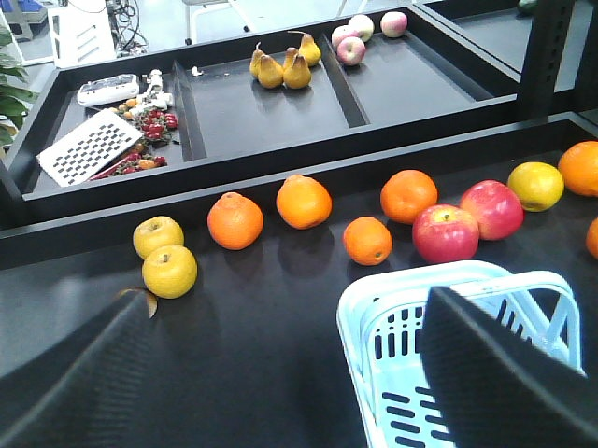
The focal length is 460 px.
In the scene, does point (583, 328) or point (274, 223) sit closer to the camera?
point (583, 328)

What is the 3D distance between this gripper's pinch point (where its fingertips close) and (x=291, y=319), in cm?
56.3

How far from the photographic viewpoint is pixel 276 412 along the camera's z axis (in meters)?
0.561

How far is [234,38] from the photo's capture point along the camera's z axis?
1406 millimetres

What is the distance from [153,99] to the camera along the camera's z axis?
48.70 inches

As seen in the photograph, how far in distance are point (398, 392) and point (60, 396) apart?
55.5cm

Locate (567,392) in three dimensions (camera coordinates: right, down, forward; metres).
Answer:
(0.043, 0.029, 0.072)

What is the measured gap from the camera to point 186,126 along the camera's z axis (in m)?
1.072

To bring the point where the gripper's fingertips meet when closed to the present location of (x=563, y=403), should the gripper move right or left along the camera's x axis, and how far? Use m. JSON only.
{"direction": "right", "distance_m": 0.040}

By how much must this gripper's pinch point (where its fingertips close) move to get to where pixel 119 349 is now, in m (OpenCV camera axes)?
(-0.033, -0.002, -0.029)

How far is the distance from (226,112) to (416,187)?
625 millimetres

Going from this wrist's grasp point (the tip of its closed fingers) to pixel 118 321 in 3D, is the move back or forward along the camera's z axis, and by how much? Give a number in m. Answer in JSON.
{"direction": "back", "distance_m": 0.018}

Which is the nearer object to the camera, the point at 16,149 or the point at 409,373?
the point at 409,373

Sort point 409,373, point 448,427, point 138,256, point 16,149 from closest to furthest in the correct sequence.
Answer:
point 448,427 < point 409,373 < point 138,256 < point 16,149

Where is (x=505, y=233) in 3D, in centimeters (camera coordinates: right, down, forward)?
(32.5, 4.4, 69.8)

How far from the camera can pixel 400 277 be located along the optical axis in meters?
0.508

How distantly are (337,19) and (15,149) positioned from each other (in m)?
0.973

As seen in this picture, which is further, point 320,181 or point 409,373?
point 320,181

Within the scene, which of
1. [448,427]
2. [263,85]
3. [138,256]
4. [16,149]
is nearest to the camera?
[448,427]

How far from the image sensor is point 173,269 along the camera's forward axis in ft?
2.261

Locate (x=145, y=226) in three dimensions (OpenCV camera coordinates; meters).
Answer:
(-0.235, 0.036, 0.767)

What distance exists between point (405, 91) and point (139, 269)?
0.784 metres

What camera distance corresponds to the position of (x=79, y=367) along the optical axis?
0.084m

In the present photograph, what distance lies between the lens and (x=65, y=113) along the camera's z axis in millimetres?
1293

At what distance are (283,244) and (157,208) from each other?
229 millimetres

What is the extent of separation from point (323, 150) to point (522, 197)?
365 millimetres

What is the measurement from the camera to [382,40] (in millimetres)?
1452
